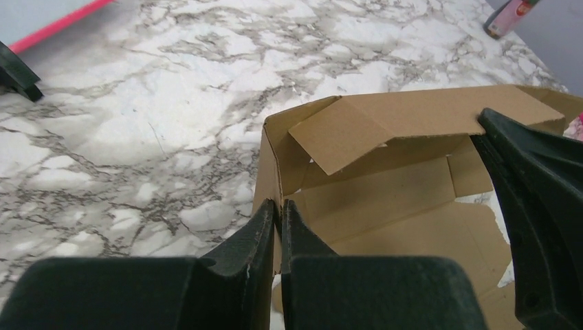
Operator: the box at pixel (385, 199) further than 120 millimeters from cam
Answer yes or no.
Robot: yes
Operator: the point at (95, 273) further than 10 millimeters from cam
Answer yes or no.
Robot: yes
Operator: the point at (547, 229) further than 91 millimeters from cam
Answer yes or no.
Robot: yes
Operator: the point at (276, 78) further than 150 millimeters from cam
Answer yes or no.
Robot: yes
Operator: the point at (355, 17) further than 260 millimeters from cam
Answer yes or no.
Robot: yes
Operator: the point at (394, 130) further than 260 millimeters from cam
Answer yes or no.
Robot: no
